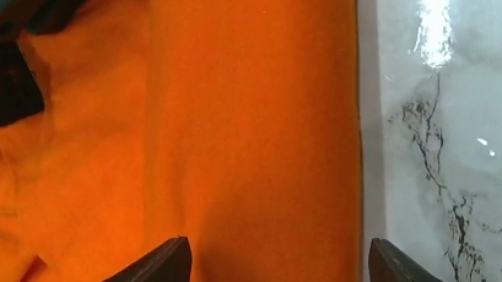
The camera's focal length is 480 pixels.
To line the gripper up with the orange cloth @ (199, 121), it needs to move 2.6 cm to the left.
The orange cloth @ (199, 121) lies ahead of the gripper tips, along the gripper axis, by 4.1 cm.
